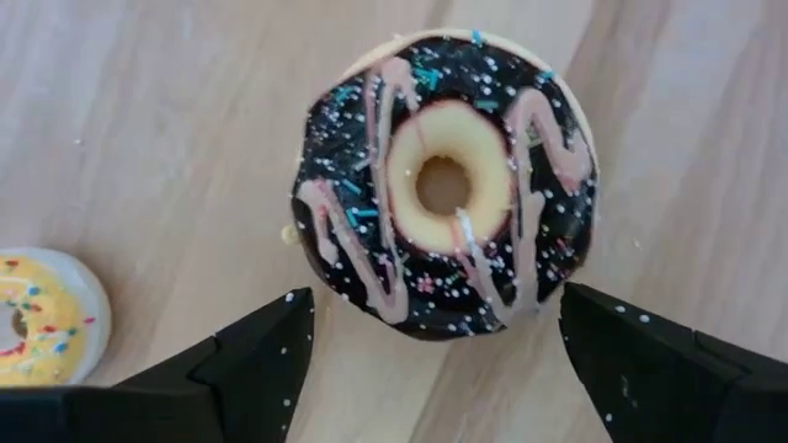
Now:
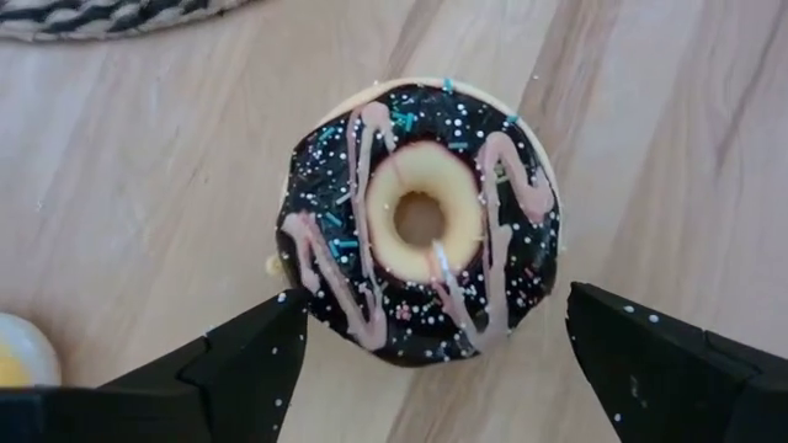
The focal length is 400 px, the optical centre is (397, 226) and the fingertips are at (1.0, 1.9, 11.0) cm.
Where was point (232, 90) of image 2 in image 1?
[269, 19]
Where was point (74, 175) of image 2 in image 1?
[111, 109]
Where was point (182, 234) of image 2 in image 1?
[222, 174]
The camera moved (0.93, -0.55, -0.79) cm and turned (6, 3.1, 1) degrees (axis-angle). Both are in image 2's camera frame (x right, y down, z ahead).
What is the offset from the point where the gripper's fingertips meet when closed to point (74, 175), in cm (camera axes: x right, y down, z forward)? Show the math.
Match in image 1: (111, 109)
Lens distortion: small
Without the rotation = (111, 109) rotated by (-6, -3.1, -1) degrees = (83, 155)
Shift in y = 155 - 175 = -20 px
Pixels from centre = 155 - 226 = -71 px
Depth = (focal length * move down - pixels from centre * move ahead) / shift = (400 * (-0.55) - (-71) * (-0.79)) / (-20) = (-220 - 56.09) / (-20) = -276.09 / (-20) = 13.8 cm
Right of the camera ≈ -11.3 cm
Down from the camera ≈ -1.8 cm
From the fingertips = (right, down, depth) - fingertips = (-11.3, -1.8, 13.8) - (1.0, 1.9, 11.0) = (-12.3, -3.7, 2.8) cm
Would the fingertips close on that exact spot? no
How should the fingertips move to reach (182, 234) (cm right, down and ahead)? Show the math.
Match in image 1: (222, 174)
Lens distortion: small
Without the rotation = (222, 174) rotated by (-6, -3.1, -1) degrees = (197, 219)
Shift in x = 197 - 182 = 15 px
Pixels from centre = 197 - 397 = -200 px
Depth = (focal length * move right - pixels from centre * move ahead) / shift = (400 * 0.93 - (-200) * (-0.79)) / 15 = (372 - 158) / 15 = 214 / 15 = 14.3 cm
Right of the camera = (x - centre x) * depth / focal length = (182 - 397) * 14.3 / 400 = -7.7 cm
Down from the camera = (y - centre y) * depth / focal length = (234 - 226) * 14.3 / 400 = 0.3 cm
From the fingertips = (right, down, depth) - fingertips = (-7.7, 0.3, 14.3) - (1.0, 1.9, 11.0) = (-8.7, -1.6, 3.3) cm
Would the fingertips close on that exact spot? no
